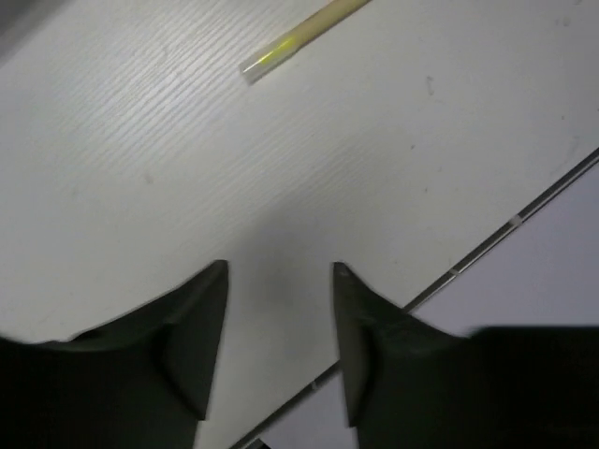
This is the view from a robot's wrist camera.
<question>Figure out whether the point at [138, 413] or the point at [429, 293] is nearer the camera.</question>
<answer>Pretty sure it's the point at [138, 413].</answer>
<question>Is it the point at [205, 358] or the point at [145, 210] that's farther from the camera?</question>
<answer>Looks like the point at [145, 210].</answer>
